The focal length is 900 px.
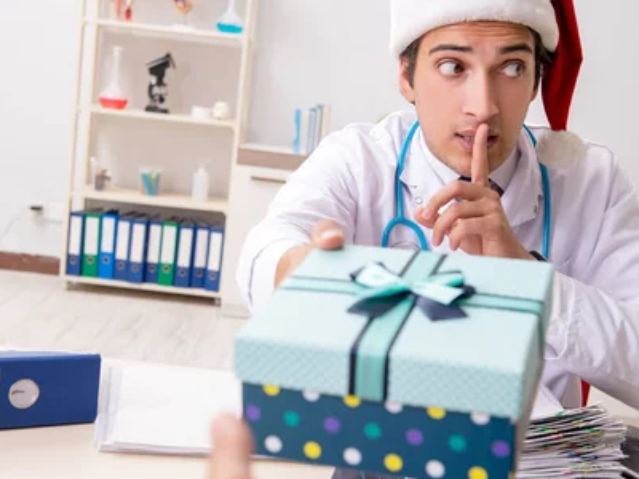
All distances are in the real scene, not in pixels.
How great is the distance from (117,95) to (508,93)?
11.4ft

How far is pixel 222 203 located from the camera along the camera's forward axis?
14.3ft

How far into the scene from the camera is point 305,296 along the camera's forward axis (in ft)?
1.73

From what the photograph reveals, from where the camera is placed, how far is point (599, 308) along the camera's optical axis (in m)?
1.05

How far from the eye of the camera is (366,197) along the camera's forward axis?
1.50m

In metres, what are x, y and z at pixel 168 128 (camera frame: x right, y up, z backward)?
(-0.77, 0.57, -4.60)

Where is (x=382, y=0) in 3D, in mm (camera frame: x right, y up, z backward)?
(311, 1176, -4399)

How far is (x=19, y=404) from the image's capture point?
43.5 inches

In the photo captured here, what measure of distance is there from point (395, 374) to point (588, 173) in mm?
1106

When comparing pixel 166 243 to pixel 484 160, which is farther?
pixel 166 243

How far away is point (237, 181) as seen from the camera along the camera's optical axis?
4.18 m

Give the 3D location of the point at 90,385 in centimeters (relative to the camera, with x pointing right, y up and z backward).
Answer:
(-29, -18, -114)

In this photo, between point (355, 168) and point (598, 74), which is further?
point (598, 74)

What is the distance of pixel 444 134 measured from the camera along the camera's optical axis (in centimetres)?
123

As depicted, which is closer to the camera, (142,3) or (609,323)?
(609,323)

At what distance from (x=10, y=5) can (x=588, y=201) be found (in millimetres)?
3803

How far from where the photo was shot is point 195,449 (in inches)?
42.6

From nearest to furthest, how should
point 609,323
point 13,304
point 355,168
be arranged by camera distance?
point 609,323
point 355,168
point 13,304

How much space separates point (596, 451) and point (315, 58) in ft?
11.9

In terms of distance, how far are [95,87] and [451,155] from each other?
354 centimetres

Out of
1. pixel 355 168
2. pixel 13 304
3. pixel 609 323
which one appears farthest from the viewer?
pixel 13 304

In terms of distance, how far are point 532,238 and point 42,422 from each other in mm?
783

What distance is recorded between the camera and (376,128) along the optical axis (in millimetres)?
1575
